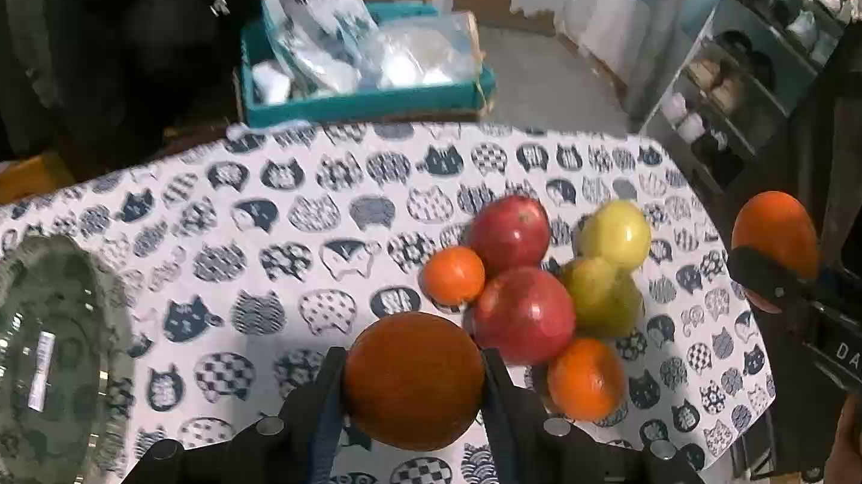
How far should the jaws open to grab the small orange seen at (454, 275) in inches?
1.9 inches
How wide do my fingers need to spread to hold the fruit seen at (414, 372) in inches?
1.6 inches
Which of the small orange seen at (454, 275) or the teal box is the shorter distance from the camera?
The small orange
